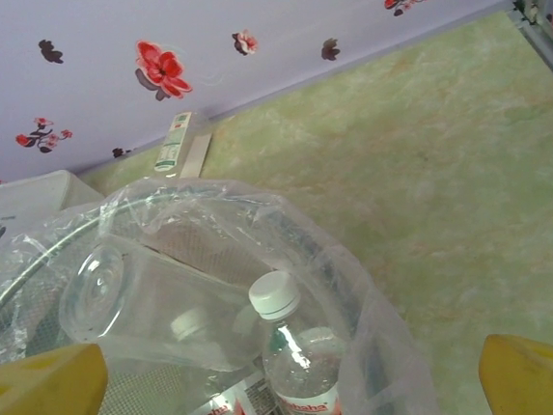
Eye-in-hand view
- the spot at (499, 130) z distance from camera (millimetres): 464
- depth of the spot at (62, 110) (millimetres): 713
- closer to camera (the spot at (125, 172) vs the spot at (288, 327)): spot at (288, 327)
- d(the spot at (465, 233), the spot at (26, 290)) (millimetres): 413
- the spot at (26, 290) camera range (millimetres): 238
